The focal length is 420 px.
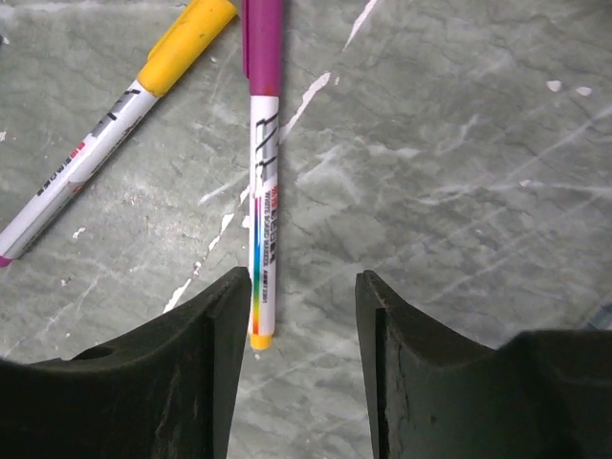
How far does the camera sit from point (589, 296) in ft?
0.531

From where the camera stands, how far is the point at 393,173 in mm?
157

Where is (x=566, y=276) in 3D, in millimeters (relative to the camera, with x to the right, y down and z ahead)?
(104, 19, 161)

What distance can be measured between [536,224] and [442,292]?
0.045 metres

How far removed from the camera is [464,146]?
152 millimetres

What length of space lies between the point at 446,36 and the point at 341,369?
0.138 m

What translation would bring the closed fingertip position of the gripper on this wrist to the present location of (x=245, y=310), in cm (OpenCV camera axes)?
(-2.0, 1.1, -0.1)

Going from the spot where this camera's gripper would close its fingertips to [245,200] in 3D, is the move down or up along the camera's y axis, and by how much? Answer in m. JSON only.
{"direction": "up", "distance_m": 0.030}

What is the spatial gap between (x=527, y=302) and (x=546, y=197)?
43mm

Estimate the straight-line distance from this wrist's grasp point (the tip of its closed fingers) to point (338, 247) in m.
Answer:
0.025

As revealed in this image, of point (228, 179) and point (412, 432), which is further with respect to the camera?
point (228, 179)

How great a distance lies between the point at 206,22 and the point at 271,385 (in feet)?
0.487

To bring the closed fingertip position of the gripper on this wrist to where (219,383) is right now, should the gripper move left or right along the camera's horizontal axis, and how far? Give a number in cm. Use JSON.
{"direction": "left", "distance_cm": 2.2}

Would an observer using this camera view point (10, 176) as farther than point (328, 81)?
Yes

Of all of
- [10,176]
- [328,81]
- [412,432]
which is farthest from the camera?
[10,176]

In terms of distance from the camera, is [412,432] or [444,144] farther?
[444,144]

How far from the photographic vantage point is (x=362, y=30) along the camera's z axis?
145 mm

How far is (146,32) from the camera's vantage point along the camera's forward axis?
152 mm

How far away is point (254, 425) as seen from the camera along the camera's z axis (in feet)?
0.631

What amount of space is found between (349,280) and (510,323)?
0.069 m

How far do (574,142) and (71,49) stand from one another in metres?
0.189

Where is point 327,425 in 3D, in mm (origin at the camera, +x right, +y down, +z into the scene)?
(10, 89, 189)

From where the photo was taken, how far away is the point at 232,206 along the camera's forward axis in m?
0.166

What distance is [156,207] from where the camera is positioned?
0.555ft

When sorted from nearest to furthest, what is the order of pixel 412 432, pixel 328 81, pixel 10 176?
pixel 412 432, pixel 328 81, pixel 10 176

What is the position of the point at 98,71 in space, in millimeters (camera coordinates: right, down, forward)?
(-78, -60, 157)

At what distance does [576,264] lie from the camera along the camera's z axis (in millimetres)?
159
